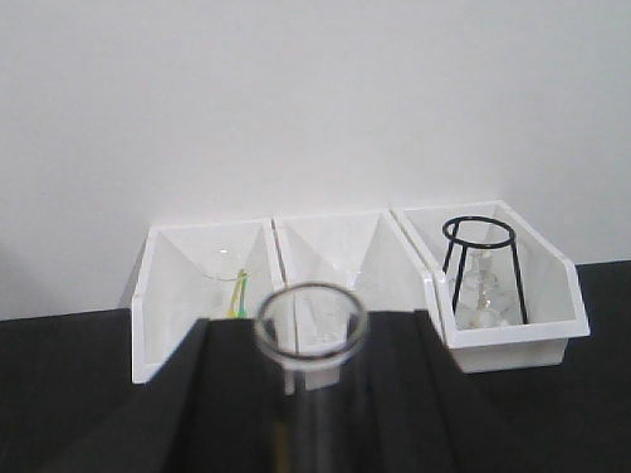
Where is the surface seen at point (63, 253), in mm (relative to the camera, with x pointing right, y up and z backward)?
(-318, -21, -784)

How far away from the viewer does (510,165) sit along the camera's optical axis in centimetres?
82.9

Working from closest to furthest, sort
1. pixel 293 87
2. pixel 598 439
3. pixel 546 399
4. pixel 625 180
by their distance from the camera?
pixel 598 439, pixel 546 399, pixel 293 87, pixel 625 180

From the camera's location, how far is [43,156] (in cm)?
72.7

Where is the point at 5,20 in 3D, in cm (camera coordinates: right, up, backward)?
(-33.4, 23.3, -65.8)

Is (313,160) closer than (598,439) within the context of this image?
No

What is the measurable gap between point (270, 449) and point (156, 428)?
1.5 centimetres

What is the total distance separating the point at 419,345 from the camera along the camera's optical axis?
0.10 m

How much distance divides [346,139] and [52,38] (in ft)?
1.18

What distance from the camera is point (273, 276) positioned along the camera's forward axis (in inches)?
26.23

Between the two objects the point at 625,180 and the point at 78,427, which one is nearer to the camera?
the point at 78,427

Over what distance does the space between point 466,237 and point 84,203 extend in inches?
18.56

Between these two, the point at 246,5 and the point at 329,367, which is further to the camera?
the point at 246,5

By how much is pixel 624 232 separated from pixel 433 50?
1.324ft

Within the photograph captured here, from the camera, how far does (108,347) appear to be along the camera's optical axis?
0.75m

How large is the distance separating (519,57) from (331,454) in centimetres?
75.9

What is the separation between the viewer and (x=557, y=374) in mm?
691

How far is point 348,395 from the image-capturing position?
96 mm

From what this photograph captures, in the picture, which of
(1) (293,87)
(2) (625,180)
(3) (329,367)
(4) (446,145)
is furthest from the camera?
(2) (625,180)

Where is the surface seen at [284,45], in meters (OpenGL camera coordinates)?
(-0.036, 0.223, -0.715)

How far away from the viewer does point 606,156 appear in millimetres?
844

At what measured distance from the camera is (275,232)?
0.77 meters
